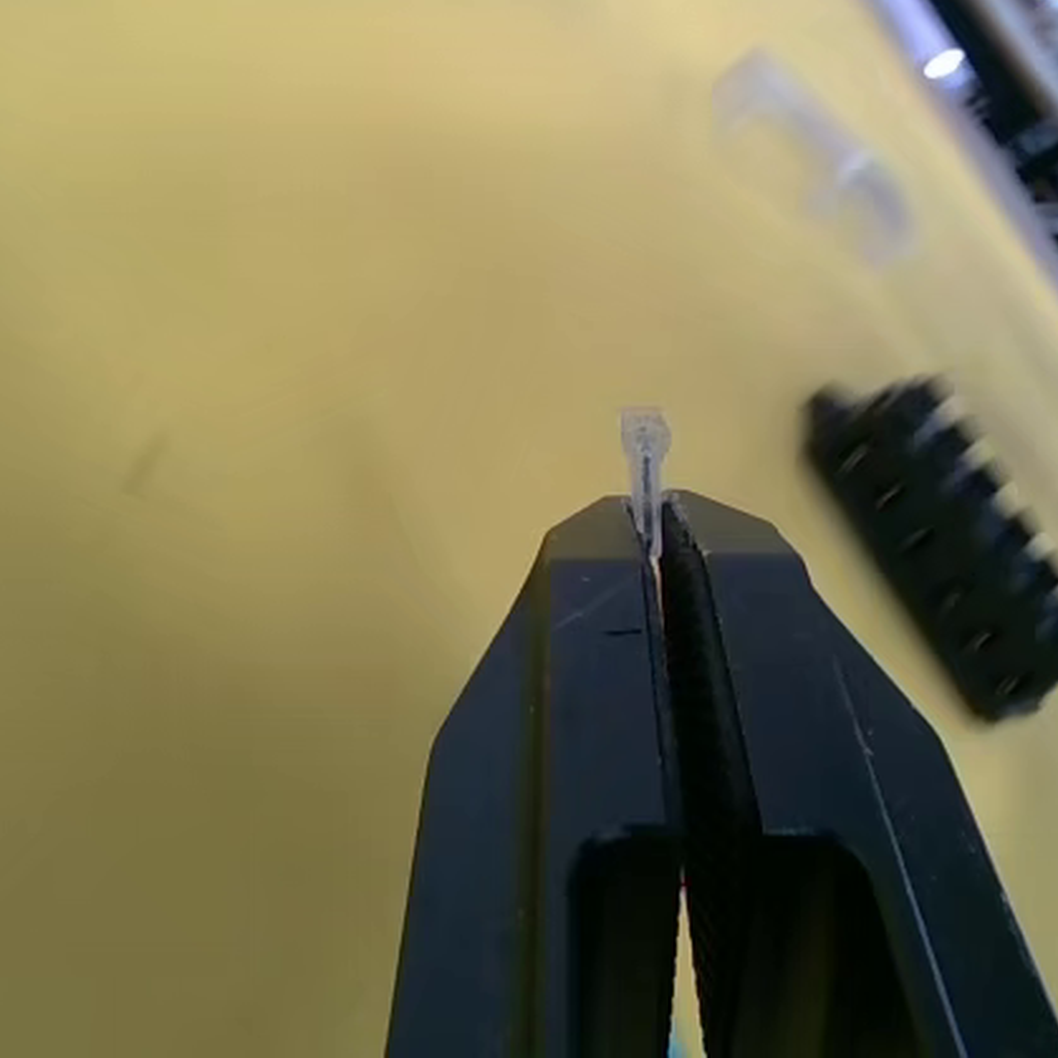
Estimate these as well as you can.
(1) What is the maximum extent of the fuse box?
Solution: 93 mm
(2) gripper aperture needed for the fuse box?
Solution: 40 mm
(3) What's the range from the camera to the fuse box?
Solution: 268 mm
